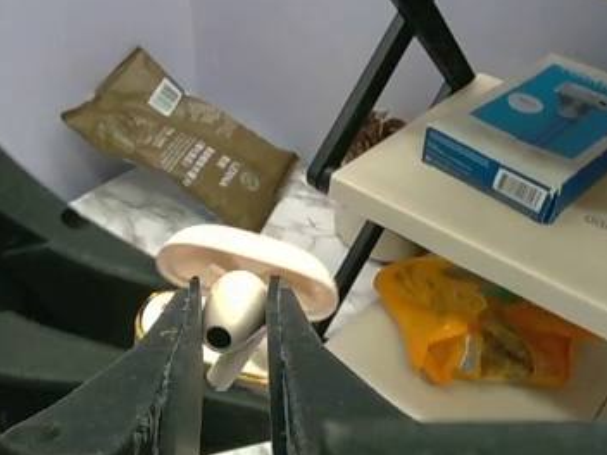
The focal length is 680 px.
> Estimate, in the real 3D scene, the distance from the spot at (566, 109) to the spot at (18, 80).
Approximately 23.3 inches
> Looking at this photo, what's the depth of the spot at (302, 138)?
Approximately 36.9 inches
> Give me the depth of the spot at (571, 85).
Approximately 23.4 inches
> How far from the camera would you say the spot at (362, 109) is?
Approximately 21.4 inches
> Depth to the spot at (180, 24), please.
Approximately 37.0 inches
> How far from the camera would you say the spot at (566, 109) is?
Approximately 22.2 inches
